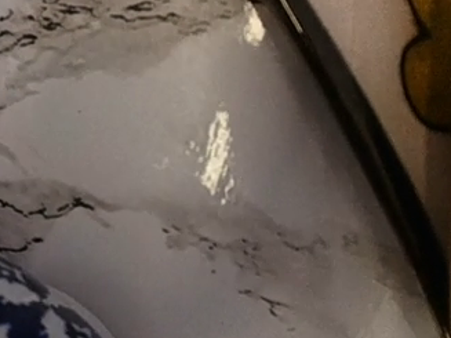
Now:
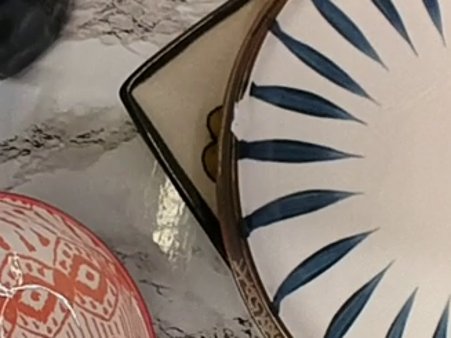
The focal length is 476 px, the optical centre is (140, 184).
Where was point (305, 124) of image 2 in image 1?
out of view
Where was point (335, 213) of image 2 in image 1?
out of view
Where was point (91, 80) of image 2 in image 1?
out of view
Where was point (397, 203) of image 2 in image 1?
out of view
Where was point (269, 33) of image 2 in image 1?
out of view
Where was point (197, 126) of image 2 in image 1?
out of view
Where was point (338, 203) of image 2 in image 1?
out of view
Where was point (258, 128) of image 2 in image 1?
out of view
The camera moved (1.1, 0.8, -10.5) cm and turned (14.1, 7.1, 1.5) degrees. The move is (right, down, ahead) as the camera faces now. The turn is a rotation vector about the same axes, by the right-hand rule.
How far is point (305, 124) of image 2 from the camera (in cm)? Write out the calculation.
Same point in image 1: out of view, so can't triangulate
Depth by eye ~ 16.9 cm
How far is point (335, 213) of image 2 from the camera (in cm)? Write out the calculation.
Same point in image 1: out of view, so can't triangulate
Depth by eye ~ 16.6 cm
